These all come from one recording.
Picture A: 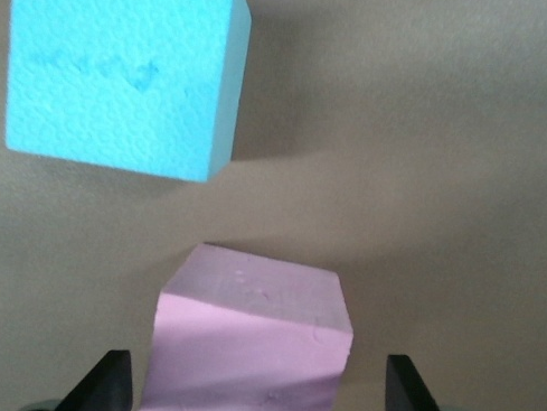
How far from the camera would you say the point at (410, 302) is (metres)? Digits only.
0.195
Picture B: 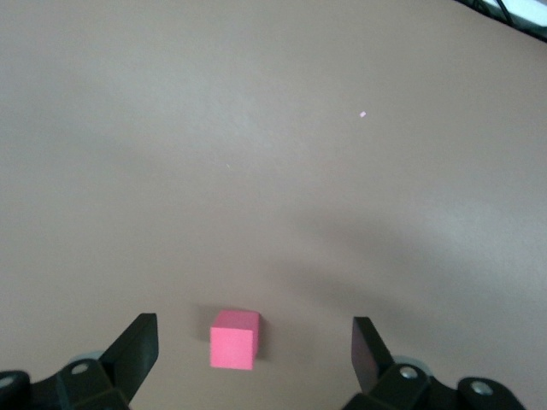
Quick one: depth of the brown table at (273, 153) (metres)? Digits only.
0.488
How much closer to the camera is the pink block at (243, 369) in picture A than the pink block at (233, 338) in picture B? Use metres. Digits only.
0.319
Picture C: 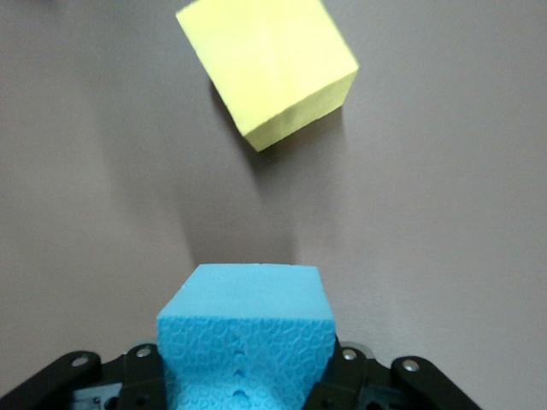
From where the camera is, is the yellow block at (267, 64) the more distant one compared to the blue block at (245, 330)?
yes
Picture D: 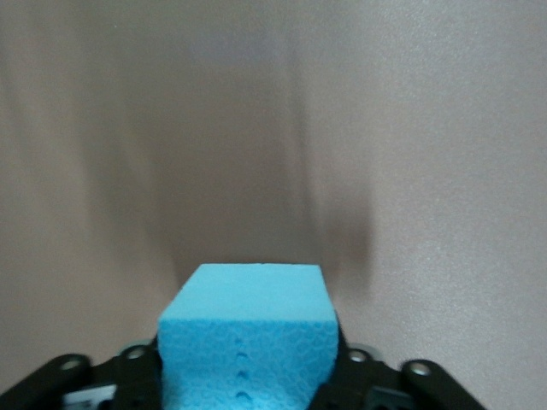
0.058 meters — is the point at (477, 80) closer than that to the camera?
no
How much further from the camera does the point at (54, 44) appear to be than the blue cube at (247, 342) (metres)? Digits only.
0.066
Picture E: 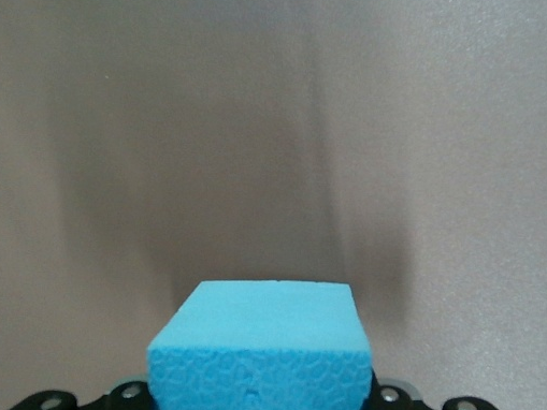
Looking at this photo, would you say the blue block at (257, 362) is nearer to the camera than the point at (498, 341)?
yes
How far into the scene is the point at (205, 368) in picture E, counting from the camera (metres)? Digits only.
0.106
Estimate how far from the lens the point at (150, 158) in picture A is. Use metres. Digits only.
0.126
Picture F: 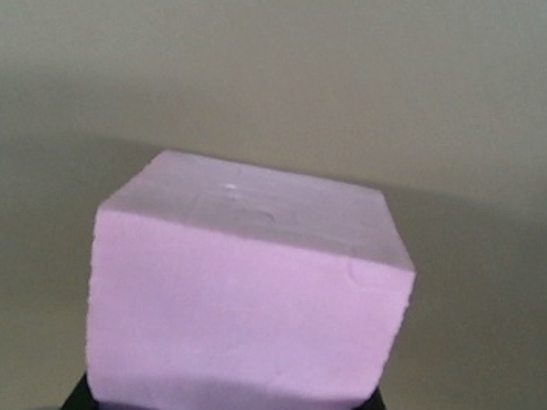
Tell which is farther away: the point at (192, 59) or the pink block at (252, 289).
point at (192, 59)
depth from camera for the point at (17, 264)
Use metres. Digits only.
0.272
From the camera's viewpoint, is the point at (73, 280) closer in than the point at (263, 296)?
no
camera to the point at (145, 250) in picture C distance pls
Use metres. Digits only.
0.218
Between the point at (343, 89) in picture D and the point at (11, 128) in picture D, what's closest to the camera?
point at (343, 89) in picture D
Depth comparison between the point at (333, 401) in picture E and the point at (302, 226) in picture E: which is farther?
point at (302, 226) in picture E
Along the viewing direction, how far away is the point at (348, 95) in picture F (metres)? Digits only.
0.236
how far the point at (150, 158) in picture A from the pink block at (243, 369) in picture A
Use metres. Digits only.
0.073
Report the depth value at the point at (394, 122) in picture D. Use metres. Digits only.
0.147
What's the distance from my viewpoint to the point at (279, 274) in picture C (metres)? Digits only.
0.147
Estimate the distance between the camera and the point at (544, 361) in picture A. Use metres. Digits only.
0.199
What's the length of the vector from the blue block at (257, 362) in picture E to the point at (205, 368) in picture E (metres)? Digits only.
0.013
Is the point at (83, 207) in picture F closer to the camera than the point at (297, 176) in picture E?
no
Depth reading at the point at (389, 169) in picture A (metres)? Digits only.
0.184
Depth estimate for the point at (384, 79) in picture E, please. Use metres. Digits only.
0.154
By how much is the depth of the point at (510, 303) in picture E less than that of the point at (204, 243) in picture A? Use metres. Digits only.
0.043
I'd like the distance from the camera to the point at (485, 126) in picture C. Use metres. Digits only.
0.200
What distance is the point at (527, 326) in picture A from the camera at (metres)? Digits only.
0.196
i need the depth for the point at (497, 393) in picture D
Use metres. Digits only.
0.154
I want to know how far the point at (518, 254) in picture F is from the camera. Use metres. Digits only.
0.247
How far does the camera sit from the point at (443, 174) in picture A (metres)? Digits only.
0.184
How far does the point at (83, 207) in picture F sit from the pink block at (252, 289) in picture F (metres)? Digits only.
0.159
